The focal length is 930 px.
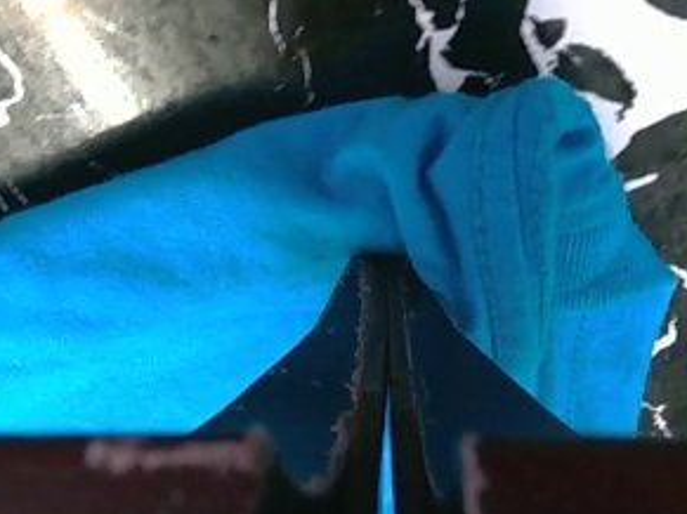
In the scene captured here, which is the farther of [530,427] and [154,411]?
[154,411]

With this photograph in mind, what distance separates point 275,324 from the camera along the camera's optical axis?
146 mm

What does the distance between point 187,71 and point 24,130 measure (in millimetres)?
26

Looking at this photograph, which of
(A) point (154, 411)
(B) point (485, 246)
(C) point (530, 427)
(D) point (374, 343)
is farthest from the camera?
(A) point (154, 411)

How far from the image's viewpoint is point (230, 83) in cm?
13.1

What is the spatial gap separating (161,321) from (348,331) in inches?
1.75

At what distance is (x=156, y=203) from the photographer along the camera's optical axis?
13.7cm

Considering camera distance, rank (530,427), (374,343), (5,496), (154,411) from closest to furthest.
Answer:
(5,496)
(530,427)
(374,343)
(154,411)

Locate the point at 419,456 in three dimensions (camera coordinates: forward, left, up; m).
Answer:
(0.077, -0.006, -0.016)

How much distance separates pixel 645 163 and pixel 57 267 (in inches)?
3.60

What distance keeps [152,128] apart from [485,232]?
0.166 ft

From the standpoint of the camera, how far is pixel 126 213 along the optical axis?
0.138 metres

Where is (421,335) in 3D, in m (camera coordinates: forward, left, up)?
(0.109, -0.009, -0.009)

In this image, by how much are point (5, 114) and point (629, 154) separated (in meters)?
0.093

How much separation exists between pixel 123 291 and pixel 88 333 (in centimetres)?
1.0

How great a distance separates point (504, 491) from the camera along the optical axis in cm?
3.4

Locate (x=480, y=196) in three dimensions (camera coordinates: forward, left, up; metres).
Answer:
(0.128, -0.019, 0.008)

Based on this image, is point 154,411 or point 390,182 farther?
point 154,411

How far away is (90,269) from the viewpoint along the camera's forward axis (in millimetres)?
142

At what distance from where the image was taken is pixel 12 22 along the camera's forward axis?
125 millimetres

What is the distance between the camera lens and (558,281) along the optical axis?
139 mm

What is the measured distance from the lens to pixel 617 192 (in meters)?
0.137

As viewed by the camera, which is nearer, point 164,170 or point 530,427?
point 530,427
